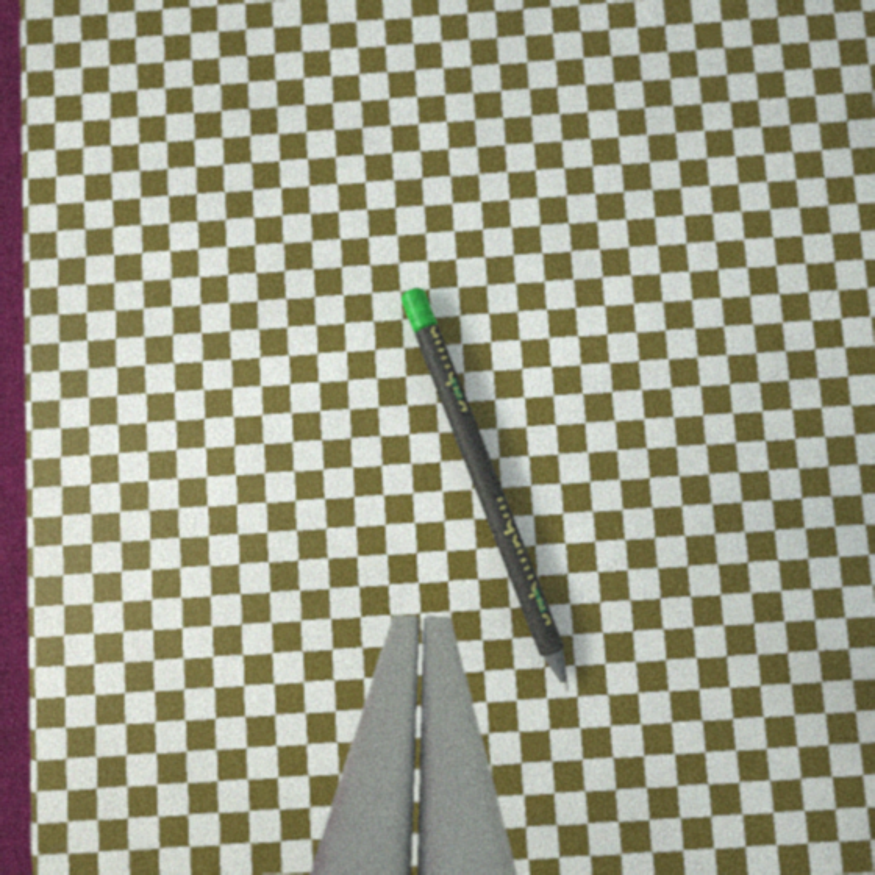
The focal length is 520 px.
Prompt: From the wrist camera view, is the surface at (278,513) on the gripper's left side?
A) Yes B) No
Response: A)

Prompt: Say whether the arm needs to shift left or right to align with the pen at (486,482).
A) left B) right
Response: B)

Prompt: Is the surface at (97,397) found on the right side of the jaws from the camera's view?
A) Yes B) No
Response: B)

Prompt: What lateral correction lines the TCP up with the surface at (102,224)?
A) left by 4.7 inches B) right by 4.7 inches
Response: A)

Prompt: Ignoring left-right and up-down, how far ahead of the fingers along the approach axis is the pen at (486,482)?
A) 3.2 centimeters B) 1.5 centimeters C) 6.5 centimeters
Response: C)

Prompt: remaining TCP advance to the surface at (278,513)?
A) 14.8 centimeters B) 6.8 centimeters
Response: B)

